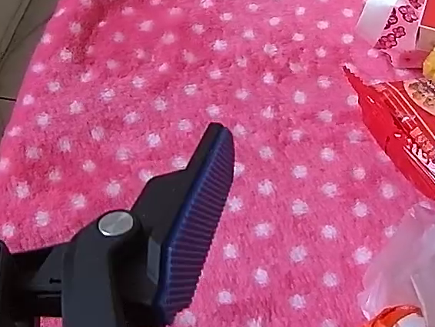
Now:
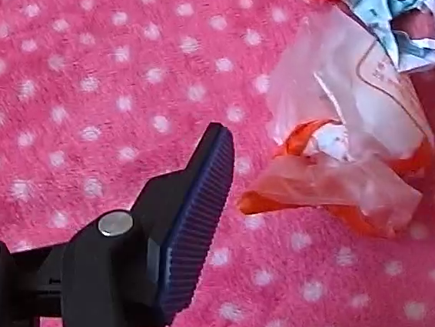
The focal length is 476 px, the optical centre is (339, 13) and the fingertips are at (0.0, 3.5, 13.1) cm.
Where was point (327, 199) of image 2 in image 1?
out of view
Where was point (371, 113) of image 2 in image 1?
out of view
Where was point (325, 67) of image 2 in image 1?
[421, 271]
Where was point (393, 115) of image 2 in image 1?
out of view
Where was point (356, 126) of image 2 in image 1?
out of view
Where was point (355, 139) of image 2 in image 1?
out of view
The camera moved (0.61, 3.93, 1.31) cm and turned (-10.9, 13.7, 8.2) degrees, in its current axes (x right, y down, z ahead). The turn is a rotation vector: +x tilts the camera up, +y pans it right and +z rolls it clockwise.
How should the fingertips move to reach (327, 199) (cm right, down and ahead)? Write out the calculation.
Match in image 1: out of view, so can't triangulate
Estimated depth ≈ 12.3 cm
Right of the camera ≈ -0.3 cm
Down from the camera ≈ 5.1 cm
From the fingertips = (right, down, depth) − fingertips = (-0.3, 5.1, 12.3) − (0.0, 3.5, 13.1) = (-0.3, 1.6, -0.8) cm
Would closing now pinch that exact spot? maybe
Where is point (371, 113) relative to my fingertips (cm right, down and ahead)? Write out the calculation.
Match in image 1: out of view, so can't triangulate
Estimated depth ≈ 14.4 cm
Right of the camera = (x − centre x) × depth ÷ focal length = (371 − 339) × 14.4 ÷ 476 = 1.0 cm
Down from the camera = (y − centre y) × depth ÷ focal length = (113 − 13) × 14.4 ÷ 476 = 3.0 cm
From the fingertips = (right, down, depth) − fingertips = (1.0, 3.0, 14.4) − (0.0, 3.5, 13.1) = (1.0, -0.5, 1.3) cm
Would closing now pinch that exact spot? maybe
